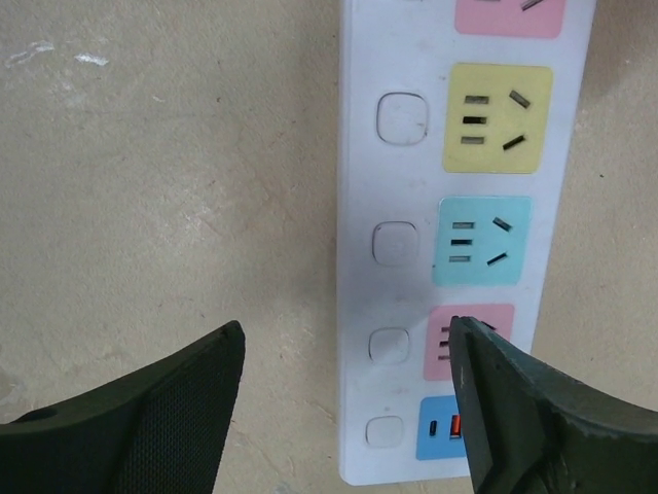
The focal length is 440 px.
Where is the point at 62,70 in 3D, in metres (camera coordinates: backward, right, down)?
(-0.159, -0.090, -0.060)

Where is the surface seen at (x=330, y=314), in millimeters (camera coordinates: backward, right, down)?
(-195, 1, 30)

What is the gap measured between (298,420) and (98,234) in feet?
0.397

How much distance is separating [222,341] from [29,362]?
4.91 inches

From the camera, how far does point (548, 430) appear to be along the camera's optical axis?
0.070 metres

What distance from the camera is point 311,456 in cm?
22.4

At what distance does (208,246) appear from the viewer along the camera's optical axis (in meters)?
0.183

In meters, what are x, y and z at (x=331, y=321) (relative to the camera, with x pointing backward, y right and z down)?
(-0.197, 0.002, 0.033)

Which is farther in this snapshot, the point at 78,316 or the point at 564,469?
the point at 78,316

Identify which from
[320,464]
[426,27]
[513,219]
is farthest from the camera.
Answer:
[320,464]

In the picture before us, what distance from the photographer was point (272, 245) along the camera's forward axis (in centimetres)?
18.3

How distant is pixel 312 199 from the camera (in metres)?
0.177

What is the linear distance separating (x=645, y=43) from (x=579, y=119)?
0.036 m

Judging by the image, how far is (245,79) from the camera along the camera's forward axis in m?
0.161

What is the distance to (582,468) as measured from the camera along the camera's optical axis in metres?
0.060

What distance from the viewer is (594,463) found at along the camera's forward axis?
0.057 m

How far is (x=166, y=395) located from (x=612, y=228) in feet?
0.616

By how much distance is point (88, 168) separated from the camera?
17.1 centimetres

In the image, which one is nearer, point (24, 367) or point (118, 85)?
point (118, 85)

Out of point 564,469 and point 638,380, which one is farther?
point 638,380

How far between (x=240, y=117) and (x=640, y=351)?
0.221 metres

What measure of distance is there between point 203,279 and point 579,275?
0.548ft

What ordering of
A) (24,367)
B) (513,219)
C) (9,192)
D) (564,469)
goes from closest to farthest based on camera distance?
1. (564,469)
2. (513,219)
3. (9,192)
4. (24,367)
